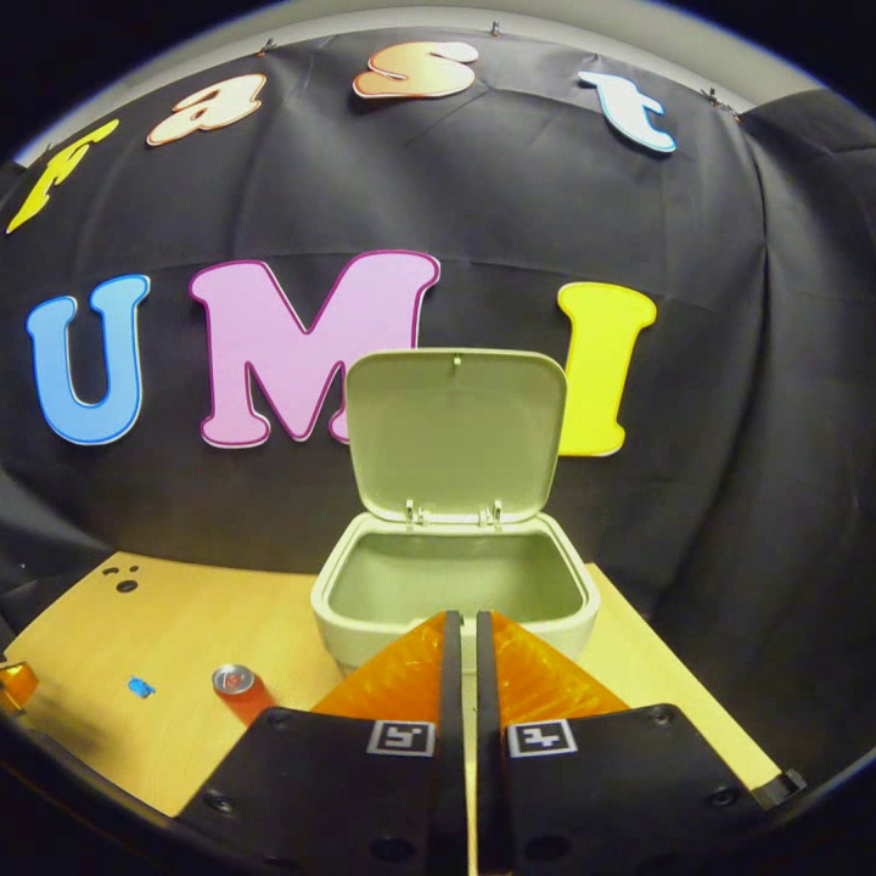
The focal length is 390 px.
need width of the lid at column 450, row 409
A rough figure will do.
191 millimeters
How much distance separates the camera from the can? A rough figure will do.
278 millimeters
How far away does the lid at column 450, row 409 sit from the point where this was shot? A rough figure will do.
333 millimeters
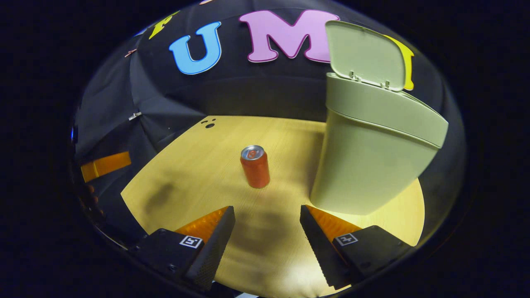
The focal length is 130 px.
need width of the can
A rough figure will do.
56 millimeters
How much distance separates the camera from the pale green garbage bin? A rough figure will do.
130 millimeters
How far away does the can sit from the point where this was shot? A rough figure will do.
279 millimeters
